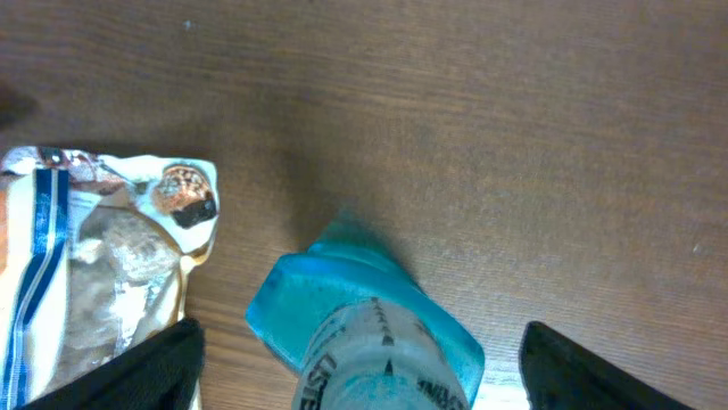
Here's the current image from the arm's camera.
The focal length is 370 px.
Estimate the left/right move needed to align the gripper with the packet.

142 mm to the left to line up with the packet.

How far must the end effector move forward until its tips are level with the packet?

About 111 mm.

